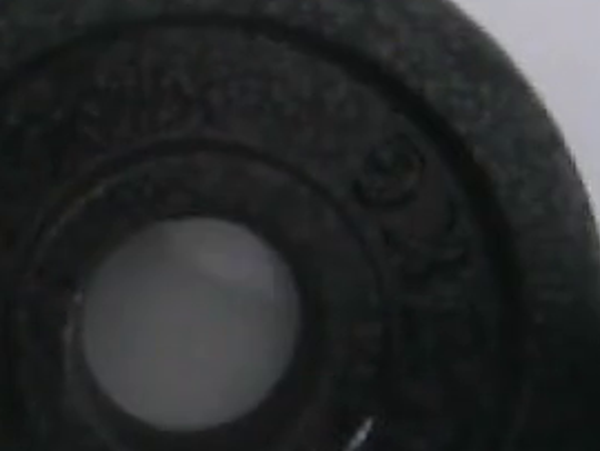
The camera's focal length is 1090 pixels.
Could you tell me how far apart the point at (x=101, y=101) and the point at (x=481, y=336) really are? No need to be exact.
roughly 2 inches
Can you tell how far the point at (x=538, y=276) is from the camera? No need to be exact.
It's 5 inches away.
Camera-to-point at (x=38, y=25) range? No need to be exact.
Looks like 4 inches.
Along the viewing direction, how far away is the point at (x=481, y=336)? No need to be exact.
Approximately 5 inches.
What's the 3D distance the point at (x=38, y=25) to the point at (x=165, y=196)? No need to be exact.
Looks like 1 inch.
